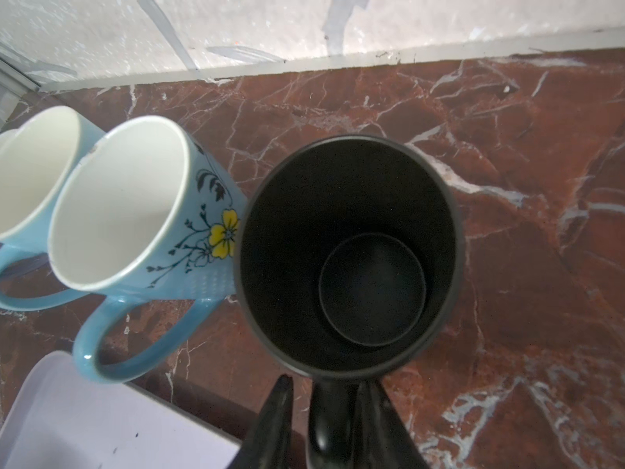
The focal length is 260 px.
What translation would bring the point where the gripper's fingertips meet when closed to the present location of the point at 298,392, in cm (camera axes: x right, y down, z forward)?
(-1.2, 4.4, 7.5)

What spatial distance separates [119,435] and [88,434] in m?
0.032

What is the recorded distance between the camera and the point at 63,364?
23.7 cm

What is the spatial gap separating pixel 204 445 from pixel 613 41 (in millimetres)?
380

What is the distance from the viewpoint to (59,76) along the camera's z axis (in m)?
0.469

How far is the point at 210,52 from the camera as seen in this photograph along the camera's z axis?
0.332 m

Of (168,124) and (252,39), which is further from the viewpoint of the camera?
(252,39)

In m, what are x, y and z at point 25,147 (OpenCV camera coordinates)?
(-0.190, -0.055, 0.184)

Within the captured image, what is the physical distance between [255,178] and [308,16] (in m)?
0.160

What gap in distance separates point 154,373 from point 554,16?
1.337ft

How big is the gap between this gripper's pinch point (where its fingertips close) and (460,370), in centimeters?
9.7

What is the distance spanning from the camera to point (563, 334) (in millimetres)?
134

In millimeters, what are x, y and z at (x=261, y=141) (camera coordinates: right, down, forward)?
(-48, -82, 252)

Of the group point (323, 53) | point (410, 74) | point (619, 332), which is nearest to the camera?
point (619, 332)

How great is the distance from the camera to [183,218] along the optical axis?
11.1cm

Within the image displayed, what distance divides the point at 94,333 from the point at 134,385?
111 mm

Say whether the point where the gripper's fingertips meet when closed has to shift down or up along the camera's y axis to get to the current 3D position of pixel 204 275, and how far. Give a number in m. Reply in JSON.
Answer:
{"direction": "up", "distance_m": 0.032}

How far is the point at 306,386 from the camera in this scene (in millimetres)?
169

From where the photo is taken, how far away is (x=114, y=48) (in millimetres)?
374

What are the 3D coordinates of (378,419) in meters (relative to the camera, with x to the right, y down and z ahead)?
(0.018, 0.046, 0.069)

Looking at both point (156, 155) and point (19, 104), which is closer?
point (156, 155)

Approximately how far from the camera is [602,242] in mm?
140

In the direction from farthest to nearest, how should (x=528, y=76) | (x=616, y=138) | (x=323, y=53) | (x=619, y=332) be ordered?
1. (x=323, y=53)
2. (x=528, y=76)
3. (x=616, y=138)
4. (x=619, y=332)

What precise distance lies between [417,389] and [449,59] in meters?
0.233

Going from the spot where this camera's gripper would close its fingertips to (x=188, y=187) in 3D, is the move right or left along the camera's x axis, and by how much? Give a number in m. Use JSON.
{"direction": "left", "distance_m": 0.054}

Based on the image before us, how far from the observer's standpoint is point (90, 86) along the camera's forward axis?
0.430 m

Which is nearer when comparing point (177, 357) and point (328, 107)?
point (177, 357)
